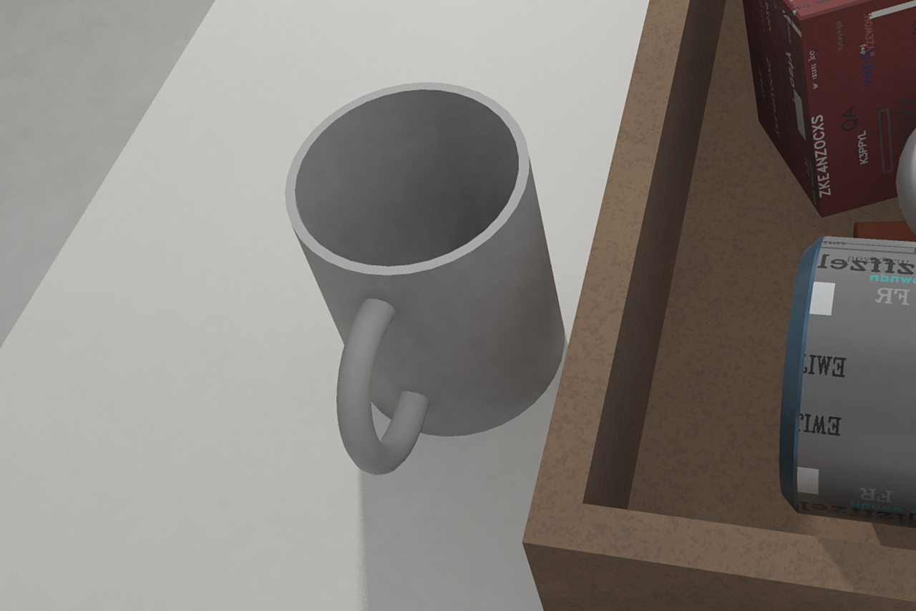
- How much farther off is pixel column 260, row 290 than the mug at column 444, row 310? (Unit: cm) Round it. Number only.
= 11
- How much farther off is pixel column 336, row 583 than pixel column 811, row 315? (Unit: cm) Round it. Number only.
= 10
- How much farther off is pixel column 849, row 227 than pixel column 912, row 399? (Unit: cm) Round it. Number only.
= 15
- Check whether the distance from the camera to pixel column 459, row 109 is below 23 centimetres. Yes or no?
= No
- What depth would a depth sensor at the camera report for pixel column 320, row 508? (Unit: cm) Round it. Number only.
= 46
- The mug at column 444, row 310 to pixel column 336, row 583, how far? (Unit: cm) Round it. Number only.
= 10
